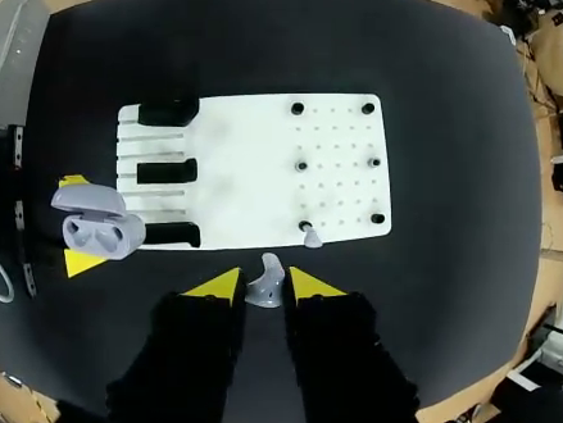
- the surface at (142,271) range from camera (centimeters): 26.6
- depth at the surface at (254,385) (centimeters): 29.0
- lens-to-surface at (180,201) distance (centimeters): 26.2
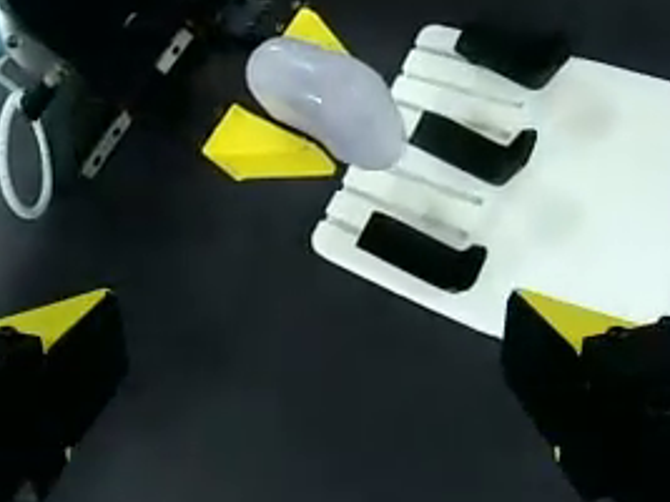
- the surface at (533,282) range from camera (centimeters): 24.4
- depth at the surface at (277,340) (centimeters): 29.2
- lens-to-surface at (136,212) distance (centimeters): 35.8
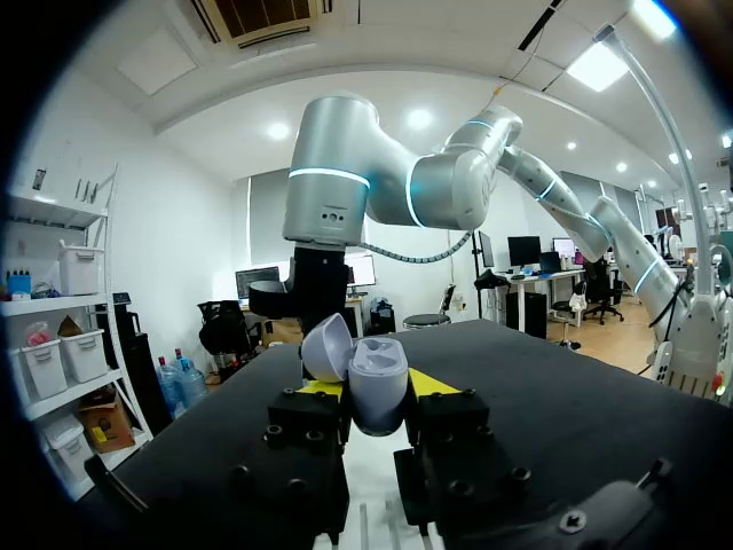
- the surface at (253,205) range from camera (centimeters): 281.1
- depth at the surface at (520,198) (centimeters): 285.9
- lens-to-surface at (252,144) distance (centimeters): 201.9
